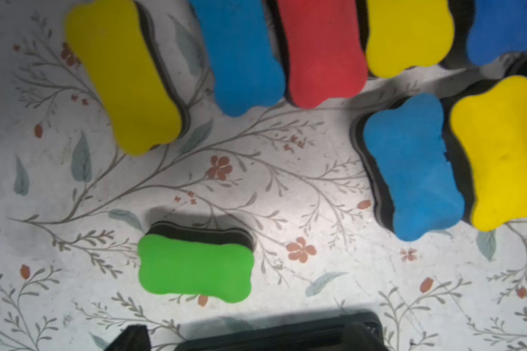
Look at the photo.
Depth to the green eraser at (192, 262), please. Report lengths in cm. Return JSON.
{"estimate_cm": 15.3}
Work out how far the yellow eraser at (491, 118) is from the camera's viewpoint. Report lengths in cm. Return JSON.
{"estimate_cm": 12.1}
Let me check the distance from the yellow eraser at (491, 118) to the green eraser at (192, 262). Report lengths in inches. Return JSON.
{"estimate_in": 6.6}
